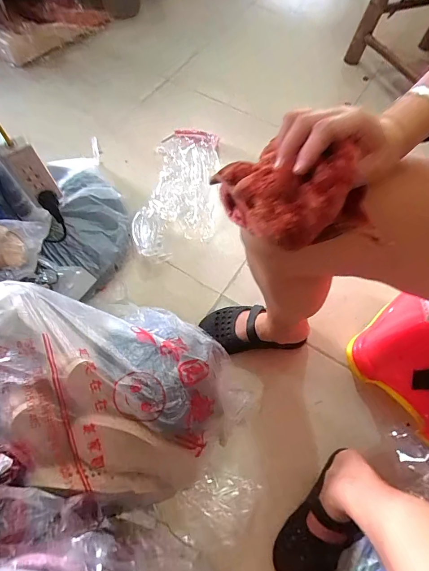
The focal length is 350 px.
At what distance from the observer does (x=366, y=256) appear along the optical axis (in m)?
0.42

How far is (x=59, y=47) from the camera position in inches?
51.12

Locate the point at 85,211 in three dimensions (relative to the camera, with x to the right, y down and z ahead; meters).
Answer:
(-0.320, -0.184, 0.856)

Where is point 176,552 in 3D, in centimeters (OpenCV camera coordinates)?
(-6.2, 44.0, 56.9)

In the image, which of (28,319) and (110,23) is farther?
(110,23)

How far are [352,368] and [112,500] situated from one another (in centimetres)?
53.1

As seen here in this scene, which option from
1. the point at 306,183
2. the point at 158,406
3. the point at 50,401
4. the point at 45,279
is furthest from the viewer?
the point at 45,279

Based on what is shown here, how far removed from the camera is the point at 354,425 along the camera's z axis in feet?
2.31

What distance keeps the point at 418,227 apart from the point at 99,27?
1.38 m

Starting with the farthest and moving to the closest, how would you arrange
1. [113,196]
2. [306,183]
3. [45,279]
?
[113,196]
[45,279]
[306,183]

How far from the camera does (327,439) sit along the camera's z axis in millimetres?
698

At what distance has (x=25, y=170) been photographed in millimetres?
611

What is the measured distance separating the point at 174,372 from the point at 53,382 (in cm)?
18.5

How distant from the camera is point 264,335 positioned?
2.295 feet

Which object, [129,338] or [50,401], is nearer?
[50,401]

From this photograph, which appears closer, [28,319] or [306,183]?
[306,183]

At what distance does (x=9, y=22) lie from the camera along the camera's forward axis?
1178 mm

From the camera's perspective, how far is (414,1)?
1.18m

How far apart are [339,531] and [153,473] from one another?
330 millimetres

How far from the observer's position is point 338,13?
1.95m

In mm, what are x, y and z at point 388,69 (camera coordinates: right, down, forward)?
(640, -794, 1271)

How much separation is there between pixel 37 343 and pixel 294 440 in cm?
51.5

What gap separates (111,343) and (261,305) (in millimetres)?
347
